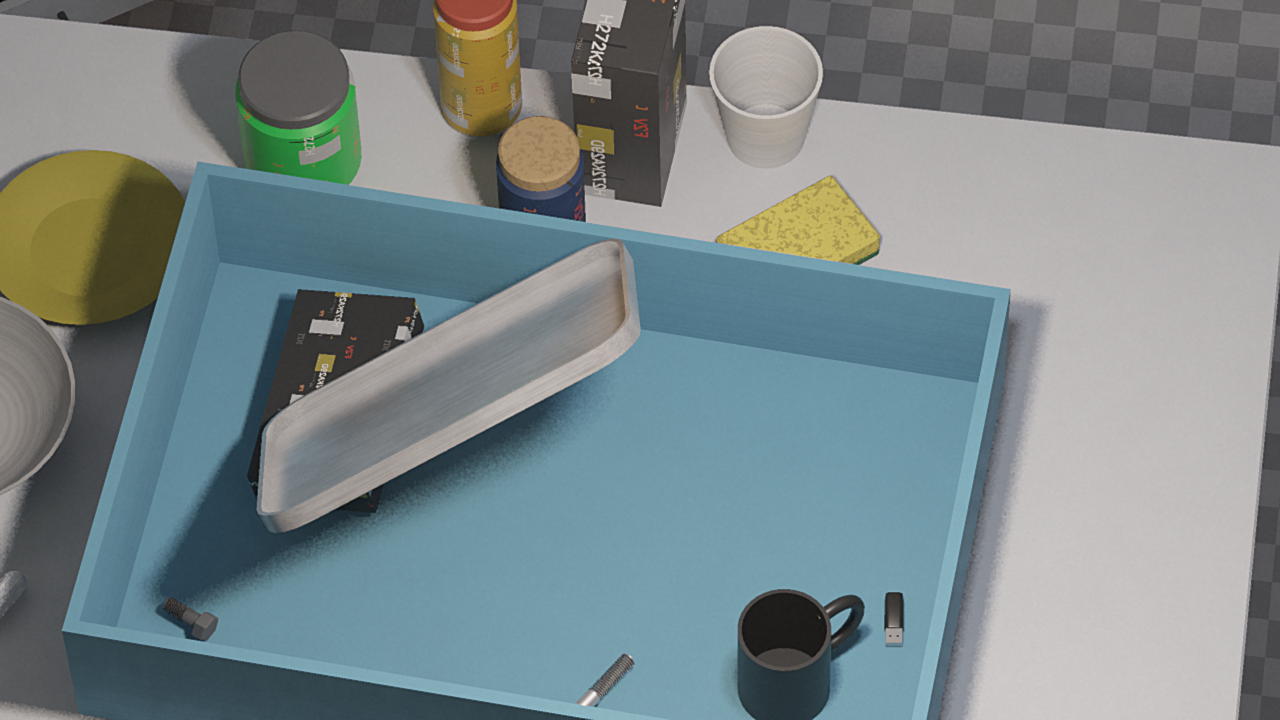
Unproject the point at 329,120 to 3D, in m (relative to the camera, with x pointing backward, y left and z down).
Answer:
(-4.278, 0.229, -0.176)

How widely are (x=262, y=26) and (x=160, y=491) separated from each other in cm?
132.2

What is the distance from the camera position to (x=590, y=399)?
4.256 metres

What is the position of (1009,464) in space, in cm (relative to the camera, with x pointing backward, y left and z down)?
(-422.4, -26.9, 7.6)

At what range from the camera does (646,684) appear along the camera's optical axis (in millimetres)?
4128

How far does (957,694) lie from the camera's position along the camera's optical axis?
4.123m

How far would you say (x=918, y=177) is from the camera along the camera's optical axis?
435.9 cm

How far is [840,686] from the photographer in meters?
4.124

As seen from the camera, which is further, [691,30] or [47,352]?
[691,30]

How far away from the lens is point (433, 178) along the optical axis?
4366 millimetres

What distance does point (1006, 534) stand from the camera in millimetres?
4192

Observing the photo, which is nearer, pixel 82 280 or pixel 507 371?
pixel 507 371

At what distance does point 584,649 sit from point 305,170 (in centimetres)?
43.8

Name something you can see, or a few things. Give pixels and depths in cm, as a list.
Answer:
- box (629, 96): 423.3 cm
- bolt (192, 618): 414.6 cm

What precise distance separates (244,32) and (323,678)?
156.6 cm

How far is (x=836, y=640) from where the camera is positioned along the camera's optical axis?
411.6cm

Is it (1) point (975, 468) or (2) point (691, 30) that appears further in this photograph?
(2) point (691, 30)

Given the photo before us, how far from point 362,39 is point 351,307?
1.245 metres
